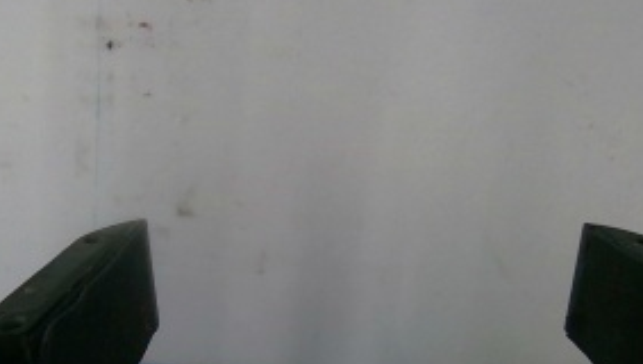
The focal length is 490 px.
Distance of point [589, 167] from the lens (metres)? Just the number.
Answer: 0.211
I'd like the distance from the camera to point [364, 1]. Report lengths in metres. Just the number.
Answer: 0.204
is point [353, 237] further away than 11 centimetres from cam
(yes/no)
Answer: yes
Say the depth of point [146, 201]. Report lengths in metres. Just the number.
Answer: 0.216
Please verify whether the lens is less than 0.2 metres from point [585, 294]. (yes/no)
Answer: yes
